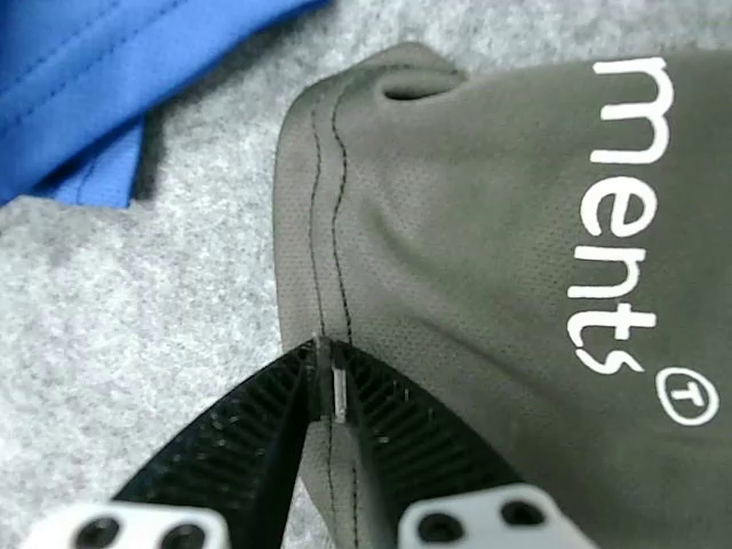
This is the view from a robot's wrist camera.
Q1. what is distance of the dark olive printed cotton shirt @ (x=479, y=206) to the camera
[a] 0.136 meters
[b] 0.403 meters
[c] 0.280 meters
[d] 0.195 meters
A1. a

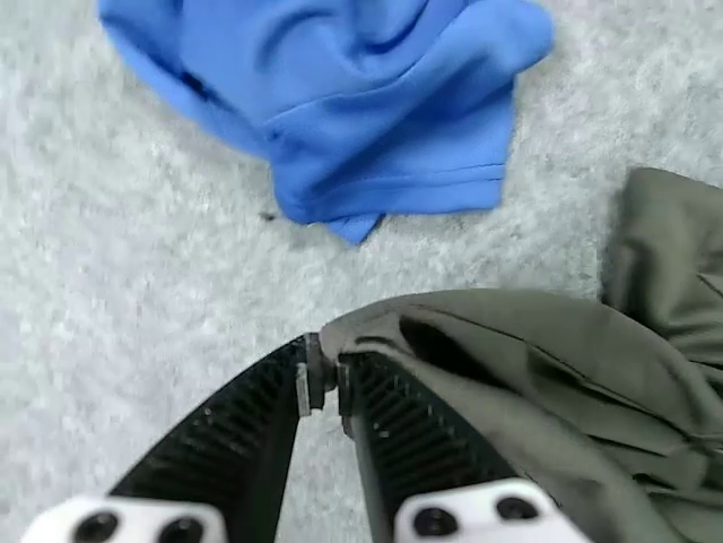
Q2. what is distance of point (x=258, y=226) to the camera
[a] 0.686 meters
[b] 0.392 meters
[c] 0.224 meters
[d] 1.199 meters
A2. c

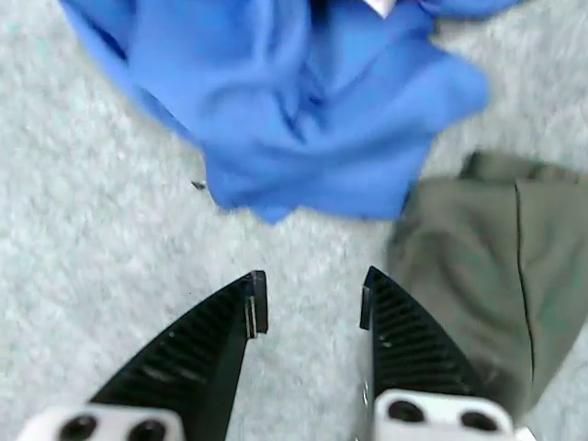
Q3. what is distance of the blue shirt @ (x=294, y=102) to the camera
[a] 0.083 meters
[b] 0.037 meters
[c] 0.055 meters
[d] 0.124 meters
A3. d

